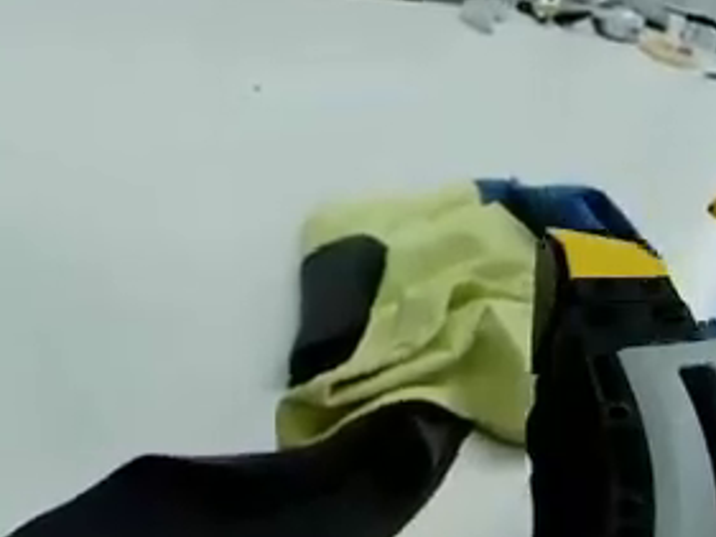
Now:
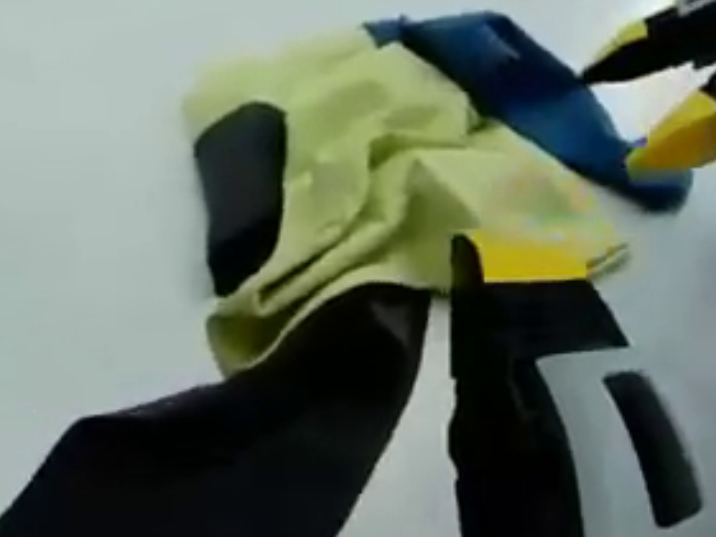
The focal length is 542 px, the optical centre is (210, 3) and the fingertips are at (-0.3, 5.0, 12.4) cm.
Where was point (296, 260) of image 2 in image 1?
[367, 368]
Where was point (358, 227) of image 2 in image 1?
[425, 352]
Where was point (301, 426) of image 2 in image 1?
[338, 499]
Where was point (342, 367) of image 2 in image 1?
[378, 462]
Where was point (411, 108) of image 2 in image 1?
[498, 262]
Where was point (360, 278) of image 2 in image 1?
[415, 394]
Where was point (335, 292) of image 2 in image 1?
[392, 400]
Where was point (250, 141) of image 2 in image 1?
[353, 267]
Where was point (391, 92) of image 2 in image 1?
[484, 246]
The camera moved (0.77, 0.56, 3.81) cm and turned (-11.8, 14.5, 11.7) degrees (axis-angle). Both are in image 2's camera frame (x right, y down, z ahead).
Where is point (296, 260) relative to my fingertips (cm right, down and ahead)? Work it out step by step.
In image 1: (367, 368)
Lens distortion: too large to triangulate
Estimated depth ~ 16.3 cm
Right of the camera ~ 2.9 cm
Down from the camera ~ 8.5 cm
Offset = (right, down, depth) - fingertips = (2.9, 8.5, 16.3) - (-0.3, 5.0, 12.4) = (3.2, 3.5, 3.9) cm
Between the fingers? no
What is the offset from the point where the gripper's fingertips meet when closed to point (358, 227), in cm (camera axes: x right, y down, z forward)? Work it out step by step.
In image 1: (425, 352)
Lens distortion: too large to triangulate
Estimated depth ~ 17.9 cm
Right of the camera ~ 5.3 cm
Down from the camera ~ 8.1 cm
Offset = (right, down, depth) - fingertips = (5.3, 8.1, 17.9) - (-0.3, 5.0, 12.4) = (5.6, 3.1, 5.5) cm
Between the fingers? no
